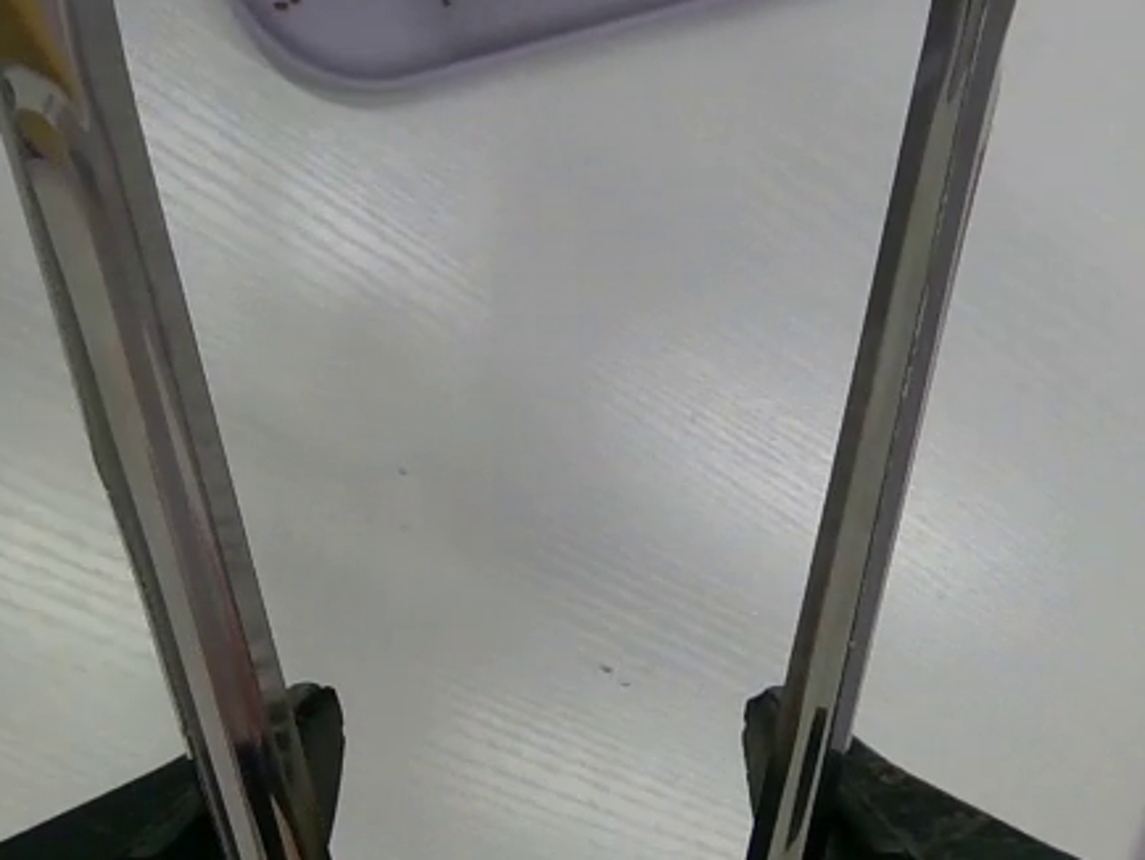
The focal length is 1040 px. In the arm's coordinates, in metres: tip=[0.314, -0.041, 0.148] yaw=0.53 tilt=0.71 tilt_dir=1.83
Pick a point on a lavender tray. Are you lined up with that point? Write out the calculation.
Lavender tray: pixel (352, 11)
Going straight down, the gripper lands at: (452, 539)
Gap right in the picture ≈ -0.020 m
Gap up in the picture ≈ 0.129 m
Picture right, in the arm's axes = (cos(yaw), sin(yaw)) = (cos(0.53), sin(0.53)) = (0.863, 0.506)
Picture up, in the arm's axes = (-sin(yaw), cos(yaw)) = (-0.506, 0.863)
Move = gap right · picture right + gap up · picture up = -0.020 · (0.863, 0.506) + 0.129 · (-0.506, 0.863) = (-0.083, 0.101) m
Goal = tip + move = (0.314, -0.041) + (-0.083, 0.101) = (0.231, 0.060) m
Distance to move = √((-0.083)² + 0.101²) = 0.131 m
Lined up (within 0.02 m)? 0.131 ≥ 0.02, so no
